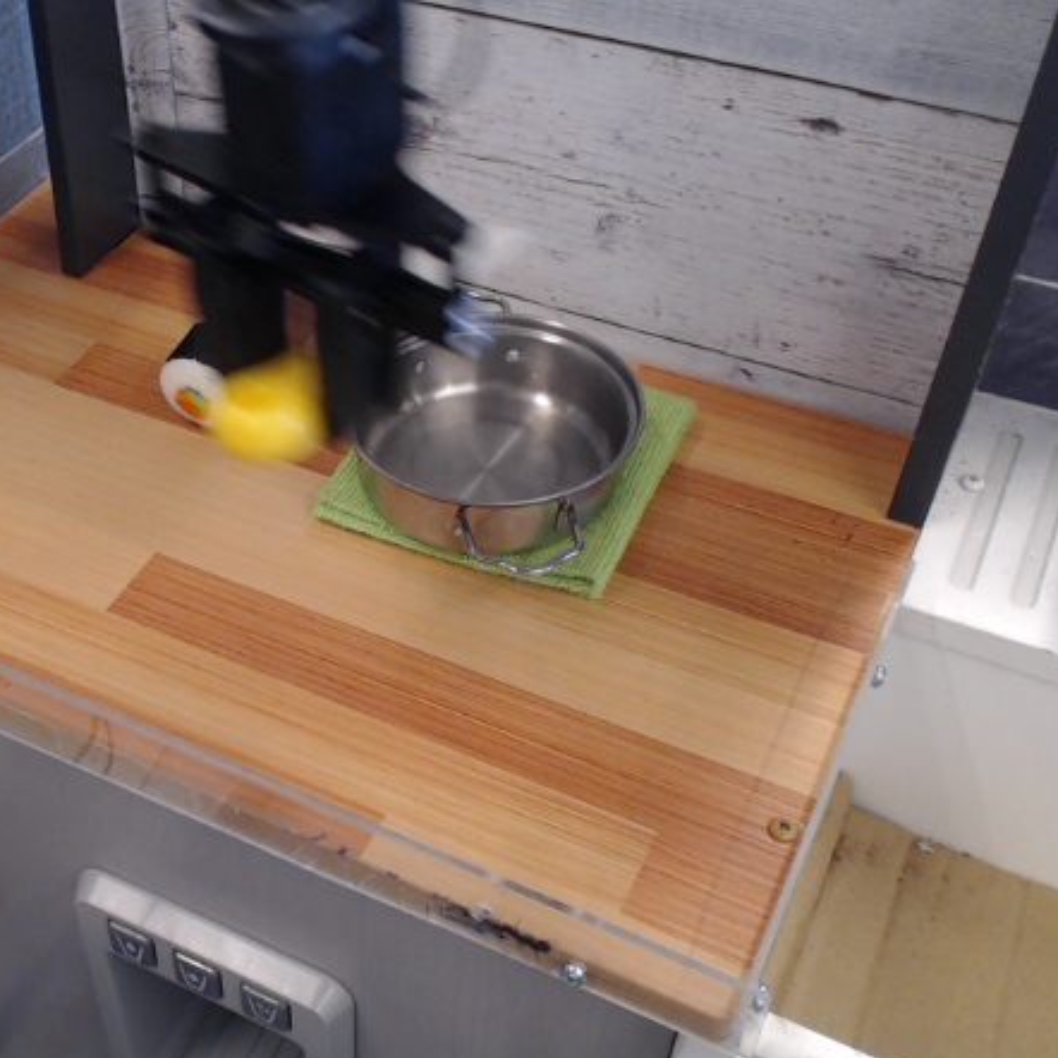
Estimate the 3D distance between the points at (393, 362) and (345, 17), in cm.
9.6
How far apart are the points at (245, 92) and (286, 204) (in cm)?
2.8
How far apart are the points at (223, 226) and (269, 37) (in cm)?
6.8
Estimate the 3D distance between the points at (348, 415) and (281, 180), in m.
0.063
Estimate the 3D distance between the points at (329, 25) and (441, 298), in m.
0.068
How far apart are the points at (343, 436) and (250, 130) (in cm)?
8.3
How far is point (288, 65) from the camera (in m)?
0.326
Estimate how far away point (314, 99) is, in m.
0.331
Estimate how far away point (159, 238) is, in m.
0.397
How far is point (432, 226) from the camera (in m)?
0.340
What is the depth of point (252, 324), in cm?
39.7
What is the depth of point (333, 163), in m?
0.346
